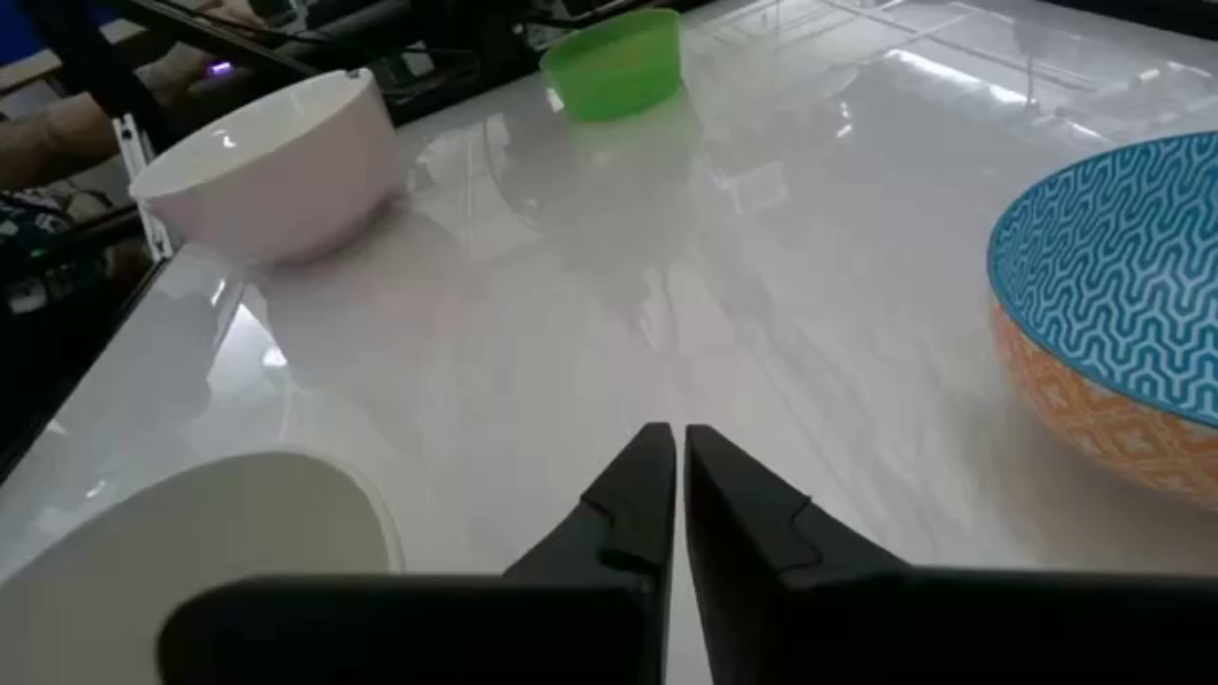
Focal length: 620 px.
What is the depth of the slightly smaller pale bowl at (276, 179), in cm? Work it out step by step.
True size ≈ 15.8 cm
Opposite edges: (171, 230), (392, 129)
Size in pixels = sqrt((392 - 171)^2 + (230 - 129)^2) = 243 px
Distance = focal length * true size / size in pixels = 620 * 15.8 / 243 = 40.3 cm
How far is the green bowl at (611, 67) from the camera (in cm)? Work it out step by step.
True size ≈ 10.0 cm
Opposite edges: (554, 88), (679, 47)
Size in pixels = sqrt((679 - 554)^2 + (88 - 47)^2) = 132 px
Distance = focal length * true size / size in pixels = 620 * 10.0 / 132 = 47.0 cm
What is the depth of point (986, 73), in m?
0.352
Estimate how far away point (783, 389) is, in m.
0.233
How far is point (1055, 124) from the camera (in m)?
0.298
